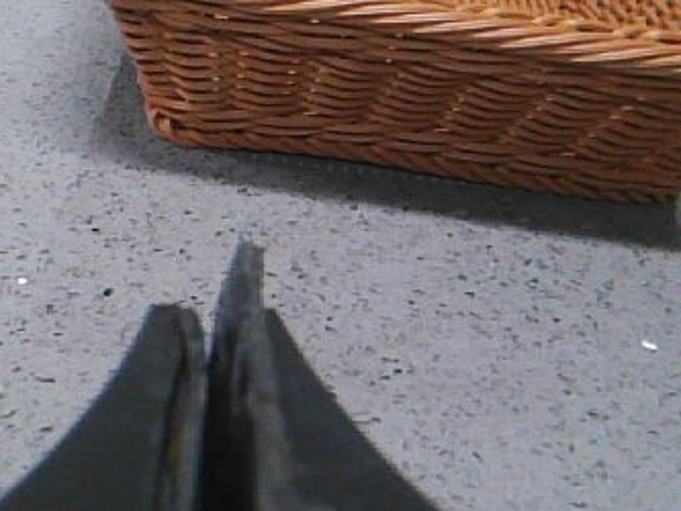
At what distance from the camera does point 127,109 appear?
a: 32.7 cm
b: 16.4 cm
a
Which sits closer to the camera, point 436,25 or point 148,88, in this frame?
a: point 148,88
b: point 436,25
b
Farther one, point 569,415 or point 614,11?
a: point 569,415
b: point 614,11
b
Give me the depth of point 162,225.
a: 43.1 cm
b: 68.1 cm
c: 17.3 cm
d: 27.3 cm
d
What's the z-distance of point 583,111 from the camera?
a: 29.4 cm
b: 62.2 cm
a
